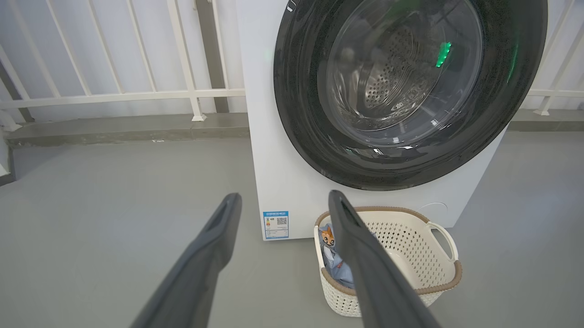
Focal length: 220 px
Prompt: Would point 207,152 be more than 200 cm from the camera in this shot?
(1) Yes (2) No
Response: 2

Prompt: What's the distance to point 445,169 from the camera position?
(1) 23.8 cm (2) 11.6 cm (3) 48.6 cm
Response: 3

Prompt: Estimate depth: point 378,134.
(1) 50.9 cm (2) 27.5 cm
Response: 1

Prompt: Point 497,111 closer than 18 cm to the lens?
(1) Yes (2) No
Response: 2

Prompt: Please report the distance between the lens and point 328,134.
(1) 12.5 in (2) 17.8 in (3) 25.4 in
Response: 2

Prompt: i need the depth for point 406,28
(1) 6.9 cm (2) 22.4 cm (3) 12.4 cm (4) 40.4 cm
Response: 4

